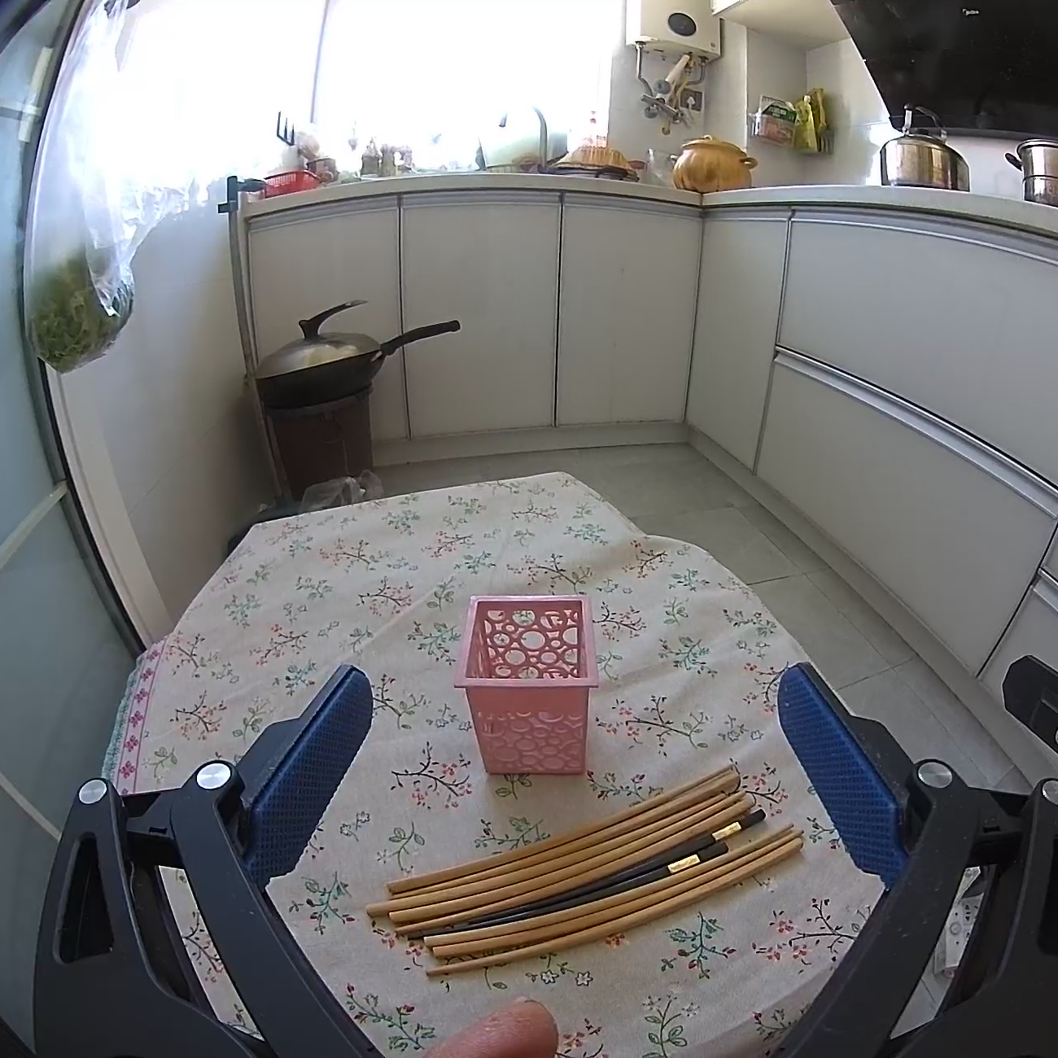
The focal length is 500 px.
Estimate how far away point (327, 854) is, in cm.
23.9
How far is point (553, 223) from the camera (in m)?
1.092
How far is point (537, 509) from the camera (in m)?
0.608
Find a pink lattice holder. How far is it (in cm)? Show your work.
Pixel: (530, 714)
Edge pixels: (455, 684), (596, 684)
Apparent size = 596 - 455 = 141 px
Physical size ≈ 7.6 cm
Distance from the camera = focal length × physical size / apparent size = 500 × 7.6 / 141 = 27.0 cm
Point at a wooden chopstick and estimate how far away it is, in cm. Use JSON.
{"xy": [684, 795], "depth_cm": 29.7}
